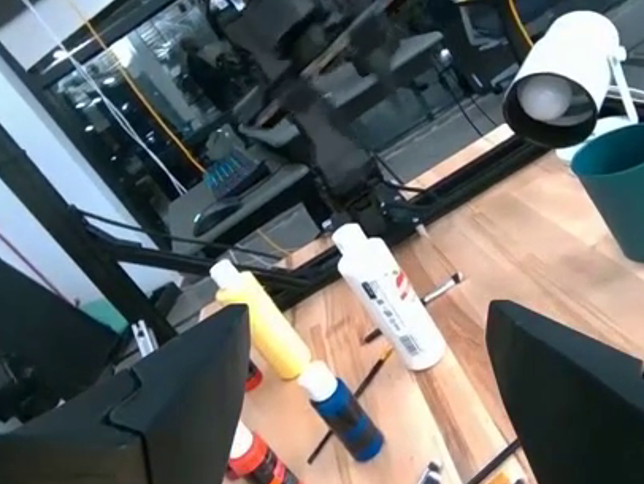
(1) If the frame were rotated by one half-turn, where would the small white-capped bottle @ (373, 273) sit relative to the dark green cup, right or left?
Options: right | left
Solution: right
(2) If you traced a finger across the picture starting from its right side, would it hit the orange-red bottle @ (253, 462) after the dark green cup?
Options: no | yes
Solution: yes
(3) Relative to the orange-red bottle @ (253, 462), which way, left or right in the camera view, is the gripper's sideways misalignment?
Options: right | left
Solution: right
